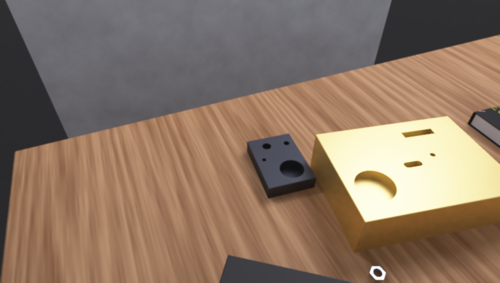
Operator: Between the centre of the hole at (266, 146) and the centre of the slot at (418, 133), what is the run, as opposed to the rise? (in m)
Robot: 0.136 m.
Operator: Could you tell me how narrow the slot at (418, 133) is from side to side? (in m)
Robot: 0.007 m.
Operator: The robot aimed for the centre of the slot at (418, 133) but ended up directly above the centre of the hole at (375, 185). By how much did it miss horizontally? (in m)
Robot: 0.084 m.
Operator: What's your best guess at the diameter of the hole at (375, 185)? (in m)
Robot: 0.032 m.
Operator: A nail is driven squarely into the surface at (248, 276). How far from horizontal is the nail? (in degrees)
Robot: 90°.
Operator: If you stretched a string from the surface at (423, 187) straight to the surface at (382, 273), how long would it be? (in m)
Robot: 0.072 m.
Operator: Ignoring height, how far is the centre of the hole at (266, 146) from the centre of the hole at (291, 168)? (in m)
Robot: 0.037 m.
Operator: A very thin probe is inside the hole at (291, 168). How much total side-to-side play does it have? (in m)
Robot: 0.022 m.
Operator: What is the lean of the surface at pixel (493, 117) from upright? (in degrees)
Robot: 90°.
